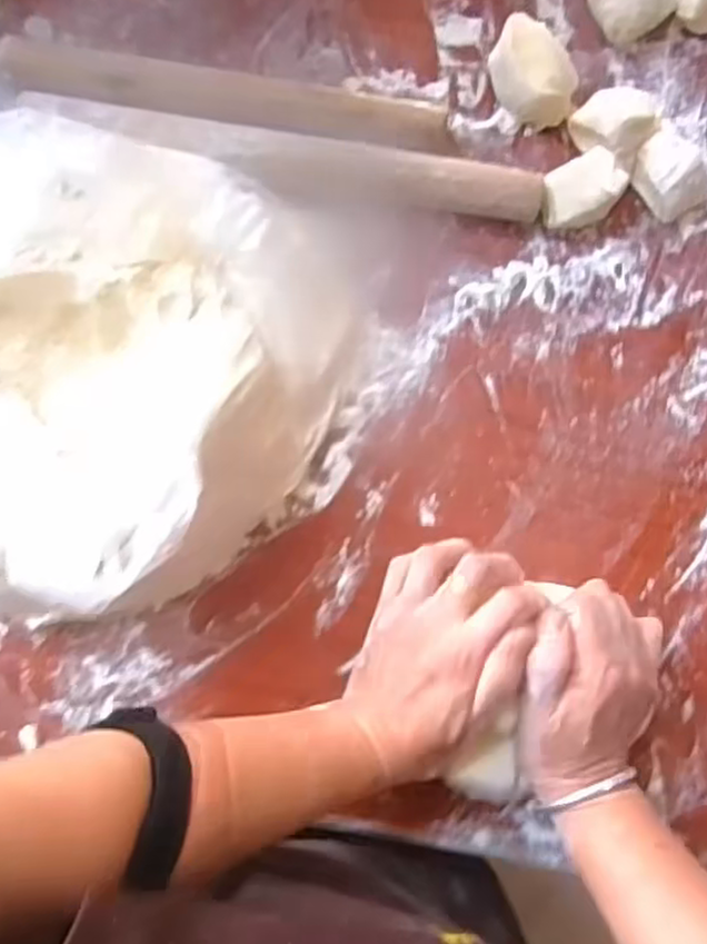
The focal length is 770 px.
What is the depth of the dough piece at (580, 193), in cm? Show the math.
Endpoints: (543, 183), (629, 183)
Actual span ≈ 4.9 cm
Apparent span = 629 − 543 = 86 px
Depth = focal length × actual span ÷ apparent span = 770 × 4.9 ÷ 86 = 43.9 cm
